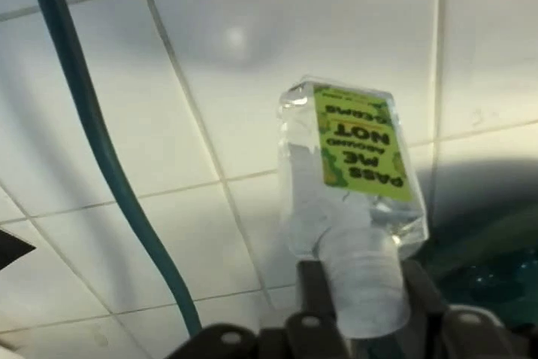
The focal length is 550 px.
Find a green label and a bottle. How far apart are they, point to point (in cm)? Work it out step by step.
Green label: at (358, 133), depth ≈ 18.3 cm
Bottle: at (354, 210), depth ≈ 16.6 cm
Difference in the image plane ≈ 2.6 cm
Depth difference = 18.3 - 16.6 = 1.7 cm
Straight-line distance = sqrt(difference in the image plane^2 + depth difference^2) = sqrt(2.6^2 + 1.7^2) = 3.1 cm
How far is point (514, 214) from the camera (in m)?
0.283
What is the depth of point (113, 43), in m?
0.222
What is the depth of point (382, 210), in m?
0.167
